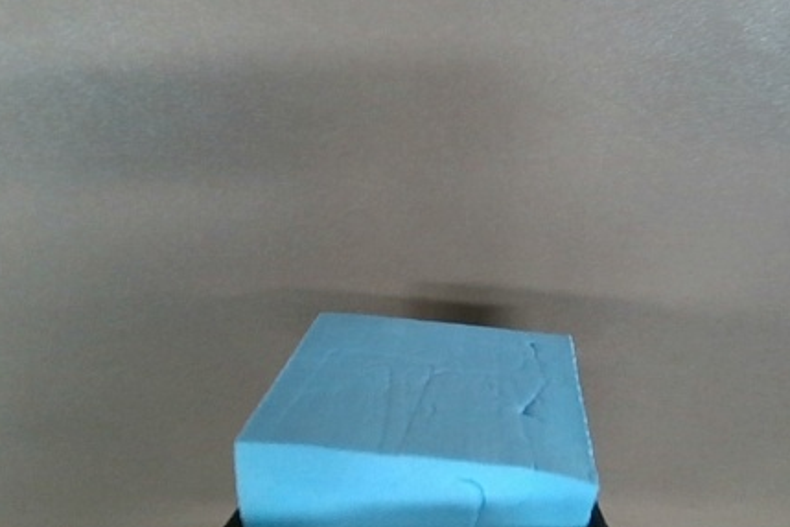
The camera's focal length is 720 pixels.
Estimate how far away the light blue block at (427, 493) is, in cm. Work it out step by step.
Real size: about 5.9 cm
Edge pixels: (238, 493), (595, 493)
Apparent size = 595 - 238 = 357 px
Distance from the camera = focal length * real size / apparent size = 720 * 5.9 / 357 = 11.9 cm
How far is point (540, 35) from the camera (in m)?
0.187
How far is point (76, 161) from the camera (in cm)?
19.9
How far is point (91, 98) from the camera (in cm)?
19.5
